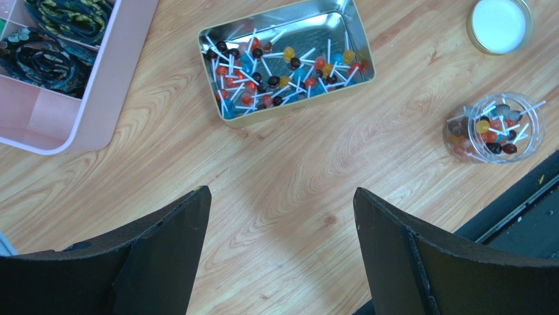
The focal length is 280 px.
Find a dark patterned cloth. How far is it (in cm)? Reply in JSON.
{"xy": [45, 61], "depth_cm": 32.5}
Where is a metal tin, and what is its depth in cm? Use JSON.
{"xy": [315, 21], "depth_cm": 37.9}
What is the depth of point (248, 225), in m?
0.370
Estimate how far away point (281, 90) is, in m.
0.355
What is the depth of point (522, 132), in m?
0.340
